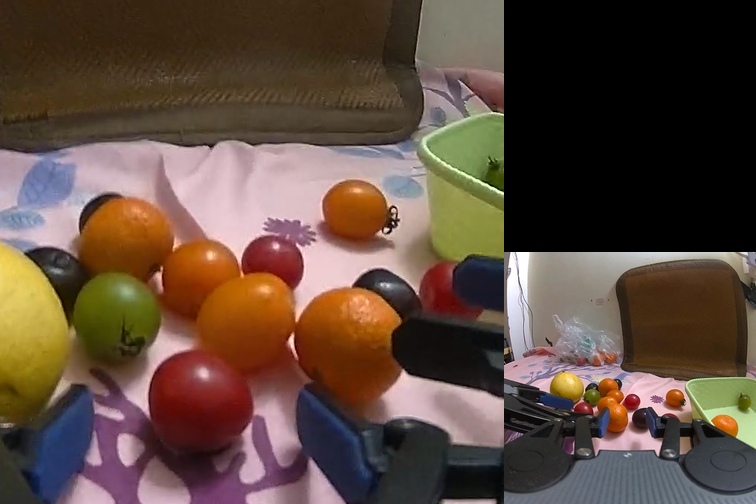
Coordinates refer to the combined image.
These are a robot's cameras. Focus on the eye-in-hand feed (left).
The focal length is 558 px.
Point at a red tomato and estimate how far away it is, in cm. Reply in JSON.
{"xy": [202, 402], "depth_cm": 14.1}
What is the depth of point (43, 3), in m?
0.332
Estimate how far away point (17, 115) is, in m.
0.335
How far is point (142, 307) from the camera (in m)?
0.173
